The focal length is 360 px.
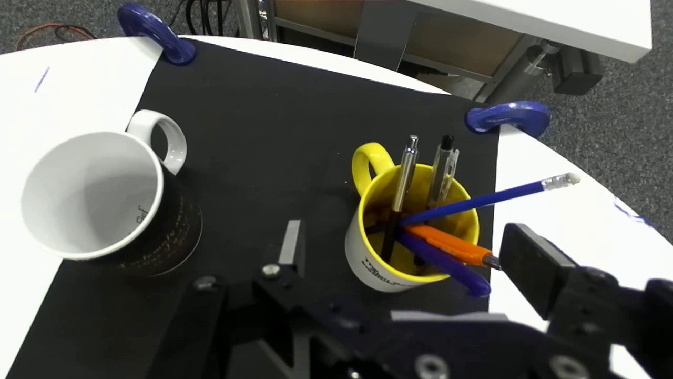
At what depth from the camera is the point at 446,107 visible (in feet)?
1.275

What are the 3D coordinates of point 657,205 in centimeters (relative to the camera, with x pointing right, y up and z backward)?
(108.7, -5.3, -120.0)

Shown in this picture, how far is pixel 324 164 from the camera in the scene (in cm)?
35.7

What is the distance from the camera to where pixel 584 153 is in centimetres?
124.6

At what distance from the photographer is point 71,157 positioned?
0.250m

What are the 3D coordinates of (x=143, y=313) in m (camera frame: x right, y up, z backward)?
(-0.156, -0.104, -0.299)

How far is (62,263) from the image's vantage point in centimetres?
30.9

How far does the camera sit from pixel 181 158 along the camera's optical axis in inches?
12.87

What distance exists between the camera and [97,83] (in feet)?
1.225

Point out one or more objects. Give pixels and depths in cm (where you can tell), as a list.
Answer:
- silver-black pen [404,179]: 25.2 cm
- clear pen [438,176]
- orange pen [447,245]: 23.4 cm
- purple pen [447,267]: 21.9 cm
- blue pencil [483,199]: 23.1 cm

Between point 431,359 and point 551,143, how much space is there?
1406mm

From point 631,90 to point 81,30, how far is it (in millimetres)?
2047

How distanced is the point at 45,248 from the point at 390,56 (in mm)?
542

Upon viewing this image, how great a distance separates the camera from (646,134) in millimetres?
1294

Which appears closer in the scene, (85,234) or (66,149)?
(66,149)

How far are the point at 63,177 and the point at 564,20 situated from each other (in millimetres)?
523

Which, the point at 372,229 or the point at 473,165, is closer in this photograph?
the point at 372,229

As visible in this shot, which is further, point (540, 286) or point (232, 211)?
point (232, 211)
